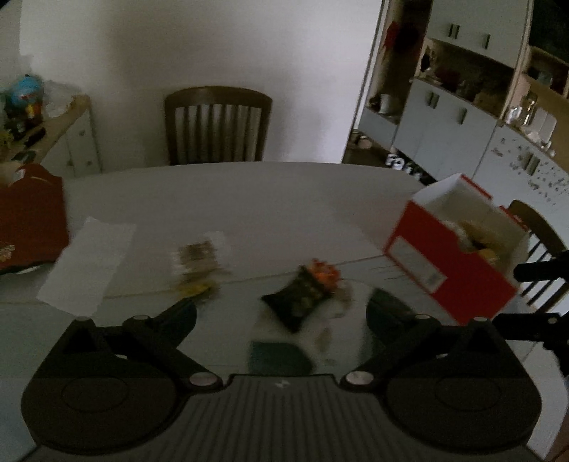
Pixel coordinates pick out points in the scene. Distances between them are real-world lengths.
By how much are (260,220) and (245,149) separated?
0.827 m

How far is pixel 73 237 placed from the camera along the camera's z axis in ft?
1.064

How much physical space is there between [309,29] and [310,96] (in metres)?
0.337

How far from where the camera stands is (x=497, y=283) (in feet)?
0.838

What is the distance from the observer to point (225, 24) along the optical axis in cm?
77.8

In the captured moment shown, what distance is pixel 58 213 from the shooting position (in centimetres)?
33.2

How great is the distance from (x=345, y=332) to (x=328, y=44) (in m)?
1.195

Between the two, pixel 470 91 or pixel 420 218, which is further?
pixel 470 91

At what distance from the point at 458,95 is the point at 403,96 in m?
0.790

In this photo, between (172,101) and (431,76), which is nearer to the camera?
(172,101)

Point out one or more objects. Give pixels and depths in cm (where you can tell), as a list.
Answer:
- clear packet (197, 256)
- wooden chair (217, 128): 107.8 cm
- red bag (28, 217)
- white paper sheet (89, 263): 29.7 cm
- dark snack packet (299, 302): 29.0 cm

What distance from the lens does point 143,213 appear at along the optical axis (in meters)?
0.387

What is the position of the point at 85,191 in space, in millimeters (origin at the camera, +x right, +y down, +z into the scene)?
(-378, -89, 405)

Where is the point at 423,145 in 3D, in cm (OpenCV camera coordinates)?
(131.4, -85.3, 211.5)

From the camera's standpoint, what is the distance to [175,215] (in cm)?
39.6

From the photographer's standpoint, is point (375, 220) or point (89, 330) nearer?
point (89, 330)

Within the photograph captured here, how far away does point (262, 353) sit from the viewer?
10.36 inches

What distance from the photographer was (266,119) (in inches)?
40.68
